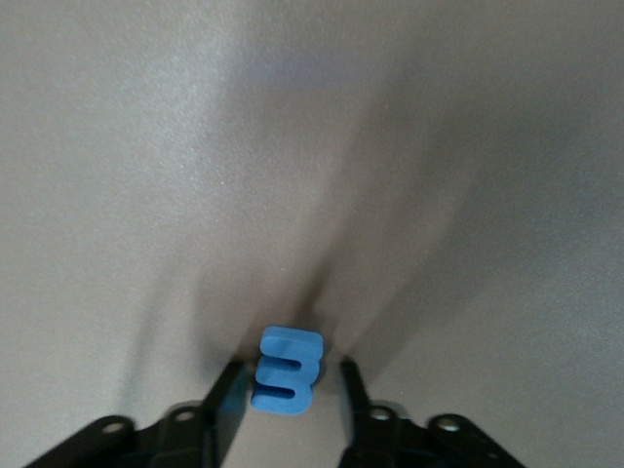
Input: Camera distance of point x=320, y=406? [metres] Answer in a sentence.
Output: From where the picture was taken, point x=320, y=406 is about 0.158 metres away.
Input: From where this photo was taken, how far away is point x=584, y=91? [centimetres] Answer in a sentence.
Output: From the viewpoint of this photo, point x=584, y=91 is 11.7 centimetres away.
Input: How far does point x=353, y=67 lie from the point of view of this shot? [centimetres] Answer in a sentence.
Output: Looking through the camera, point x=353, y=67 is about 11.6 centimetres away.
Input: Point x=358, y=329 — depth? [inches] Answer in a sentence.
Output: Measured from the camera, point x=358, y=329 is 5.7 inches away.
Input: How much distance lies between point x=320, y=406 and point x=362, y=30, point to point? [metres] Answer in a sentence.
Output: The vector from point x=320, y=406 to point x=362, y=30 has a length of 0.141 metres.
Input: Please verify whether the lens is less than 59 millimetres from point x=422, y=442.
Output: No
